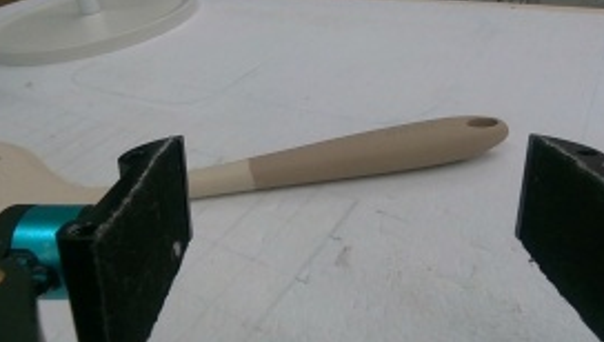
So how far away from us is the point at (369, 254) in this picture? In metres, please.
0.182 m

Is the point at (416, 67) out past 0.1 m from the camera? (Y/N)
Y

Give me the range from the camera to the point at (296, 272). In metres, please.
0.179 m

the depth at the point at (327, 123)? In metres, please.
0.264 m

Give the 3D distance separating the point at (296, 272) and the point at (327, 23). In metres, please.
0.272 m

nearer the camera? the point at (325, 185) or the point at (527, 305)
the point at (527, 305)

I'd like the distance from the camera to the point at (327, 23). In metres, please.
0.398 m

